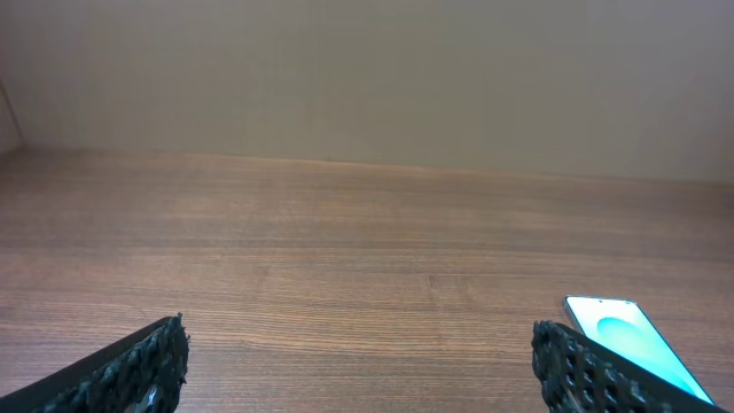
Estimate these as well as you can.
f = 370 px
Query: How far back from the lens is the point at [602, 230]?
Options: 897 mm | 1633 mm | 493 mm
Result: 493 mm
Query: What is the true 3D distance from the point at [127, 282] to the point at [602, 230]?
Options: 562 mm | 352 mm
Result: 562 mm
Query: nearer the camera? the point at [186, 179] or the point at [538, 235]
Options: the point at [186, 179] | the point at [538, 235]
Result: the point at [538, 235]
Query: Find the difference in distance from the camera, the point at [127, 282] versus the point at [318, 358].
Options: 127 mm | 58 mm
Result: 58 mm
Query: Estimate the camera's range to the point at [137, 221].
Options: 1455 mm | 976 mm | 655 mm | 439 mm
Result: 439 mm
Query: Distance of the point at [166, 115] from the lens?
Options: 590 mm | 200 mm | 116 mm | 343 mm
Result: 590 mm
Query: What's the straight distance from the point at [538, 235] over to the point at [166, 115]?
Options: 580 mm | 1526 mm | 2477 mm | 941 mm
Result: 580 mm
